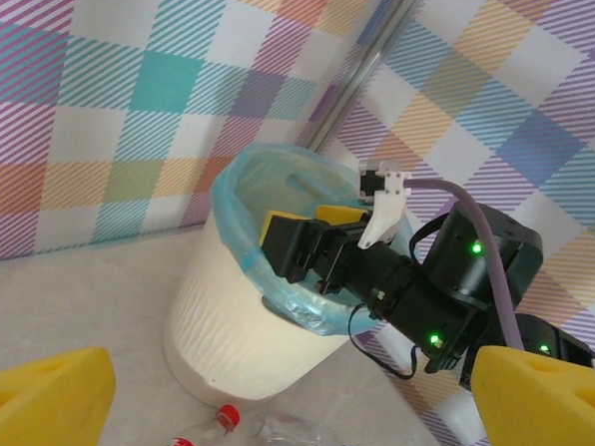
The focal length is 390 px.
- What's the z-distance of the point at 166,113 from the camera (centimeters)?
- Approximately 56.2 centimeters.
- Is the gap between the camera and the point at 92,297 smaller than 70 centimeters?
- Yep
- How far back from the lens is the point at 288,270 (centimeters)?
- The camera is 35.4 centimeters from the point at 288,270.
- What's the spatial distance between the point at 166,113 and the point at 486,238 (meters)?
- Straight line: 0.467 meters.
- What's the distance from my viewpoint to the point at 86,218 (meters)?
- It's about 0.613 meters away.
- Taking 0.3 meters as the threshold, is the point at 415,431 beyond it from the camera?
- Yep
